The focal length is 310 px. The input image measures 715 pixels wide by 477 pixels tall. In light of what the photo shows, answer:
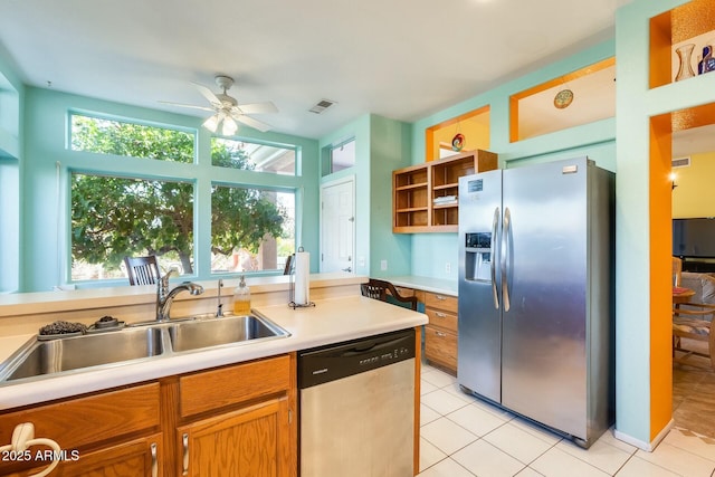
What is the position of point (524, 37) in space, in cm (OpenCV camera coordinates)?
(128, -154, 241)

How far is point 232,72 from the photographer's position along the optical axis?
2.96m

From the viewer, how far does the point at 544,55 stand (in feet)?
8.67

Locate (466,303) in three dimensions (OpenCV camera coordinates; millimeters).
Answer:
(918, 546, 2654)

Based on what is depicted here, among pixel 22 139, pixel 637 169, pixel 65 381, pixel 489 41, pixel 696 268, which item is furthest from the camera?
pixel 696 268

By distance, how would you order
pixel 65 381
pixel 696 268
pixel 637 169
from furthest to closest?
pixel 696 268 → pixel 637 169 → pixel 65 381

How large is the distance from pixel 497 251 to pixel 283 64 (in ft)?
8.02

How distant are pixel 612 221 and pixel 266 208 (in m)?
4.16

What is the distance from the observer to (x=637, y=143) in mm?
2021

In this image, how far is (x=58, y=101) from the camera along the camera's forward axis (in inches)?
134

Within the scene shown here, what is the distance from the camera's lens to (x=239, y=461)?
3.94ft

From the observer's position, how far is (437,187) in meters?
3.53

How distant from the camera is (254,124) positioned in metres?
3.25

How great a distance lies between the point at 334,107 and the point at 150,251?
294 centimetres

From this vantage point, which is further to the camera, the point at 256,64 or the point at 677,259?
the point at 677,259

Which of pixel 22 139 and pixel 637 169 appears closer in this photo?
pixel 637 169

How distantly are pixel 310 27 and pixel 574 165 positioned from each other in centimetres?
209

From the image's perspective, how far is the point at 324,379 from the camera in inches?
53.6

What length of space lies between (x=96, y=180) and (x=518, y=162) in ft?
15.5

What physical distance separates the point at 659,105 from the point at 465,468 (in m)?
2.49

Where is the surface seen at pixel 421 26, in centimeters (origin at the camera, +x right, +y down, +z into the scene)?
(47, -156, 231)

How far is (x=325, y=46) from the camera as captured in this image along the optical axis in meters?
2.57

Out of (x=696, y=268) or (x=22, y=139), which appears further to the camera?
(x=696, y=268)
